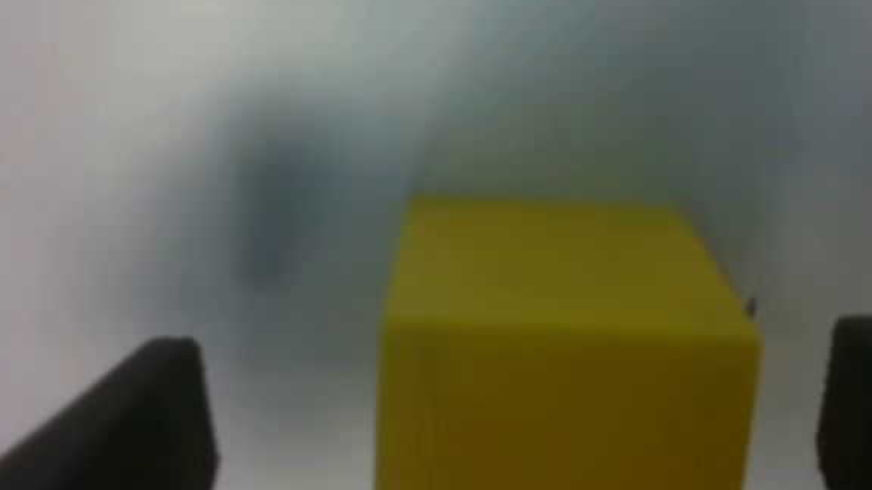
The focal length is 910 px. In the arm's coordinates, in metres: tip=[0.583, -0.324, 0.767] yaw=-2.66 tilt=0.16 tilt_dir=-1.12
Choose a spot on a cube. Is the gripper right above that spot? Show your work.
Cube: pixel (565, 359)
Spot straight below the gripper: (505, 381)
Offset right in the picture ≈ 0.005 m
Offset up in the picture ≈ 0.014 m
Picture right, in the arm's axes = (cos(yaw), sin(yaw)) = (cos(-2.66), sin(-2.66)) = (-0.886, -0.463)
Picture up, in the arm's axes = (-sin(yaw), cos(yaw)) = (0.463, -0.886)
Move = offset right × picture right + offset up × picture up = 0.005 × (-0.886, -0.463) + 0.014 × (0.463, -0.886) = (0.002, -0.015) m
New position = tip + move = (0.583, -0.324) + (0.002, -0.015) = (0.585, -0.339) m
Distance to move = √(0.002² + (-0.015)²) = 0.015 m
Lined up (within 0.02 m)? 0.015 < 0.02, so yes
